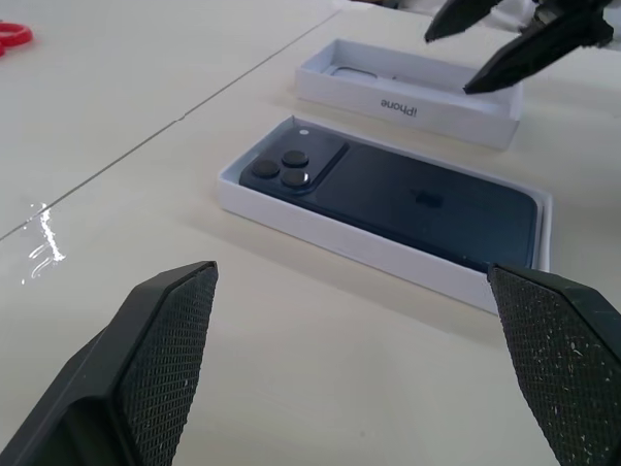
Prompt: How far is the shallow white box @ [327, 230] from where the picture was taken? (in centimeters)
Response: Approximately 20.3 centimeters.

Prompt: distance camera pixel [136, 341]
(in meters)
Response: It's roughly 0.064 meters from the lens.

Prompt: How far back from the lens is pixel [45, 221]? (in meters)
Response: Pixel [45, 221] sits about 0.221 meters away.

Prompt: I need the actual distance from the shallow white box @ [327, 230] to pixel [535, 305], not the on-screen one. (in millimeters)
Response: My estimate is 129 millimeters.

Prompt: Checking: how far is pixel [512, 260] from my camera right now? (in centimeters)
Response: The camera is 18.7 centimeters from pixel [512, 260].

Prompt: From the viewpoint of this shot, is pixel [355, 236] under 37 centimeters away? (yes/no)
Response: Yes.

